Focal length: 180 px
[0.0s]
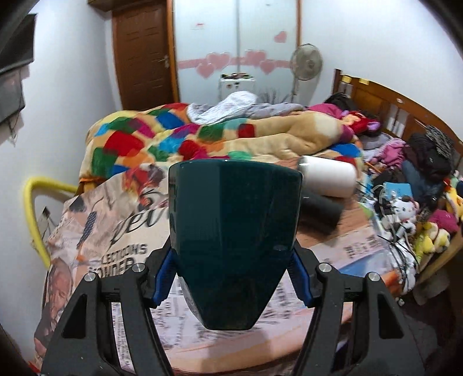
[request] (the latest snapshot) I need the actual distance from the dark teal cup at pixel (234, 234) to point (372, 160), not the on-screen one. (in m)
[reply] 1.20 m
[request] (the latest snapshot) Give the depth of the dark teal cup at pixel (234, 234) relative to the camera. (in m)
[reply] 0.07 m
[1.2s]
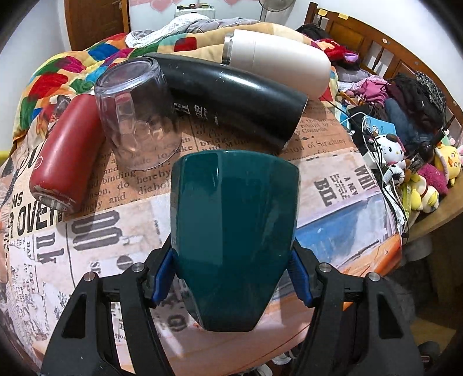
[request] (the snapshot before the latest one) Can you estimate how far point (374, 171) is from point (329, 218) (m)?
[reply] 0.80 m
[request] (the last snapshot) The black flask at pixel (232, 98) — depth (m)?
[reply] 0.13 m
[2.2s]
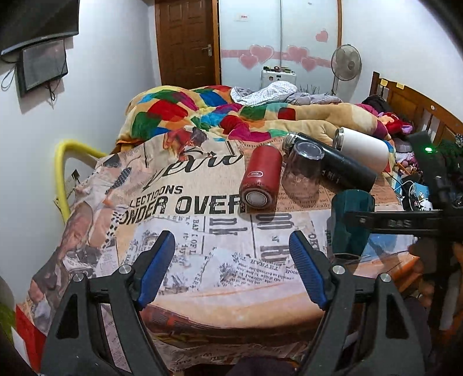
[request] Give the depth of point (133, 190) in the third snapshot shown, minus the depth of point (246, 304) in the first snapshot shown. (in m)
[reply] 0.38 m
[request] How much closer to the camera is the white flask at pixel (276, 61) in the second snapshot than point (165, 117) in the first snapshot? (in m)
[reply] 0.71 m
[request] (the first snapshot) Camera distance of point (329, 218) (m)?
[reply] 0.28 m
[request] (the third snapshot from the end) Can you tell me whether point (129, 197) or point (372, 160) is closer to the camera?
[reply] point (129, 197)
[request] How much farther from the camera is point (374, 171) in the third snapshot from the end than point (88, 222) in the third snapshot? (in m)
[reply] 0.43 m
